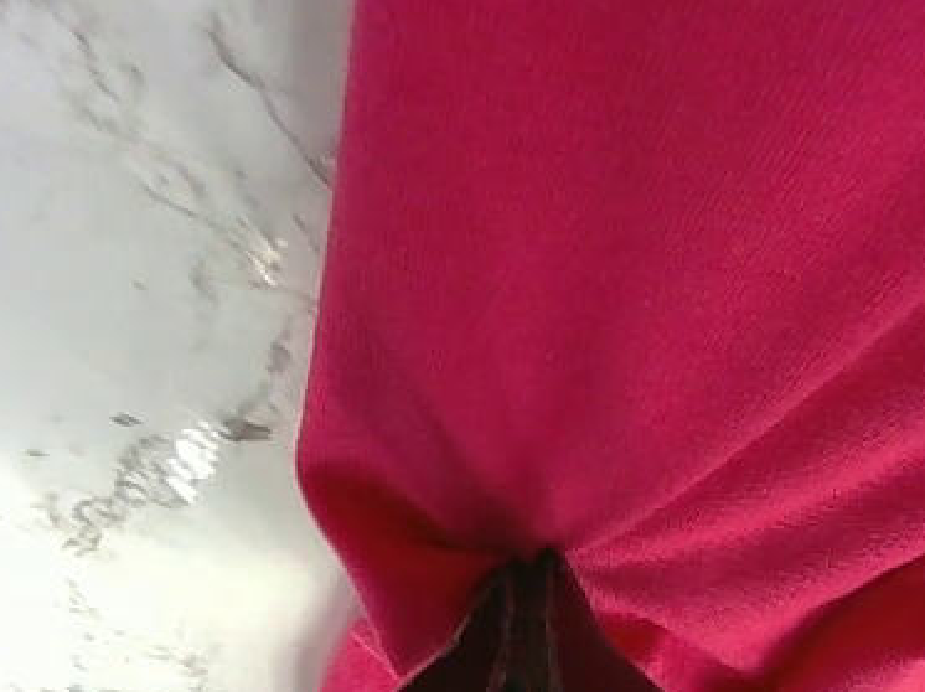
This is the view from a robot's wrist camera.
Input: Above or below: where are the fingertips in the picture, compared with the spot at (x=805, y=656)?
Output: In the picture, the fingertips are above the spot at (x=805, y=656).
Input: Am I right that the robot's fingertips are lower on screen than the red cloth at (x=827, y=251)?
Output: Yes.
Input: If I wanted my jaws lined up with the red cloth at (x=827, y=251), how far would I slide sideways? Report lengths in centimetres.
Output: From here, 2.8 cm right.
